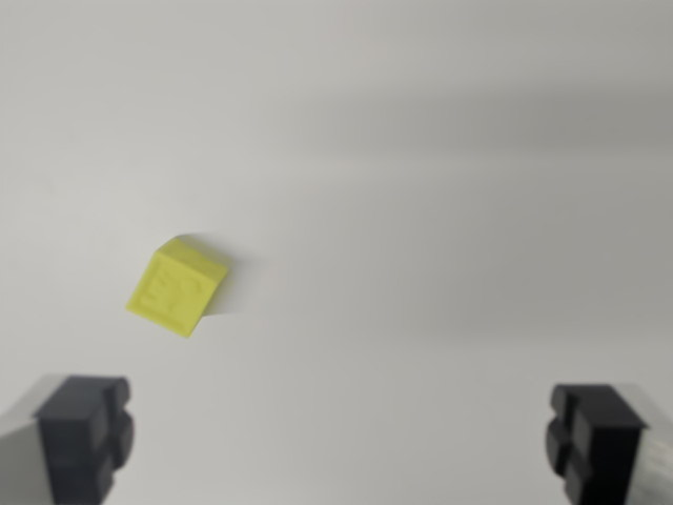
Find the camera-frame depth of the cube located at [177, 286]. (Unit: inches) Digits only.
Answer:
16.5
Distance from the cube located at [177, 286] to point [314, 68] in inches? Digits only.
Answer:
8.2
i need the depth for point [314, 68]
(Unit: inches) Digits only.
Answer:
17.2
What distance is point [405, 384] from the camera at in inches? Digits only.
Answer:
19.6
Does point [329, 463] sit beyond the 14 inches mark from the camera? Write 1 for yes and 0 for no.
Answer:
1
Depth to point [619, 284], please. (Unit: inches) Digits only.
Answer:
19.2
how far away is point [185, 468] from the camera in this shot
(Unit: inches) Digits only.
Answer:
19.9
